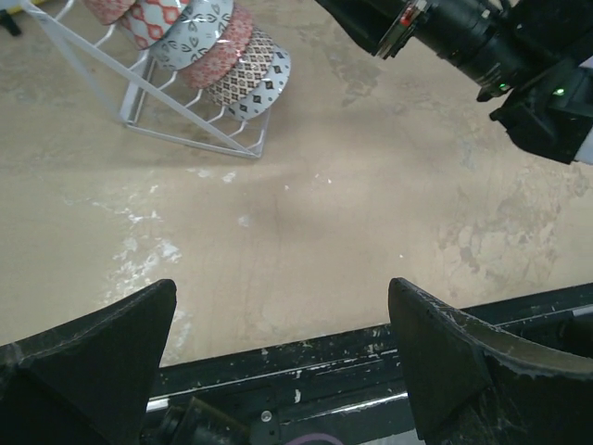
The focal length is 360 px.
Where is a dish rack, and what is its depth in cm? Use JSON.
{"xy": [237, 148], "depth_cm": 52.3}
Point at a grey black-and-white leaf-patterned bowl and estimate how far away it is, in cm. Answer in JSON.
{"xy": [202, 22], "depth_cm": 36.5}
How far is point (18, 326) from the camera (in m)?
0.43
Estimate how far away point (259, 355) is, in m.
0.49
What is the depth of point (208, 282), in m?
0.49
